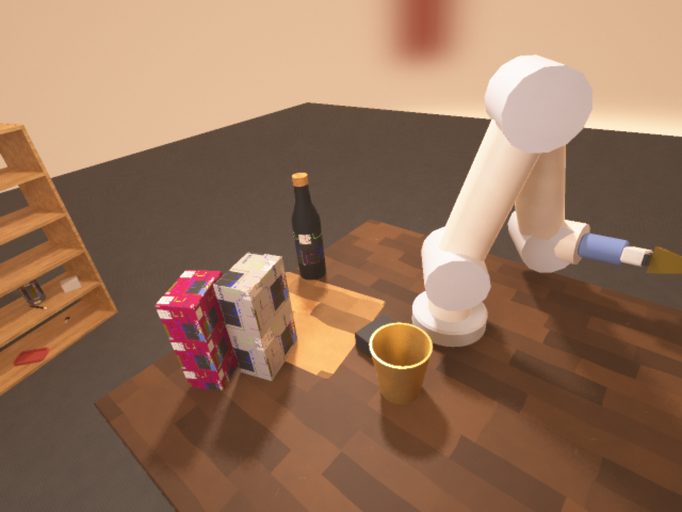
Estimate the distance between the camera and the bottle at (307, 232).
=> about 30.9 inches
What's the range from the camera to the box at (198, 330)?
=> about 21.4 inches
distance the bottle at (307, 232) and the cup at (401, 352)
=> about 12.5 inches
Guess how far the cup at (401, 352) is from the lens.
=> about 23.5 inches
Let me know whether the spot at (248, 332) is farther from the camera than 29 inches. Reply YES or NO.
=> NO
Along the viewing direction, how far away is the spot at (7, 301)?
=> about 86.2 inches
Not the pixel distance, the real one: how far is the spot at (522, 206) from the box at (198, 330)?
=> about 21.2 inches
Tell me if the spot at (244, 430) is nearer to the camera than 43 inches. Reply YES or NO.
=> YES
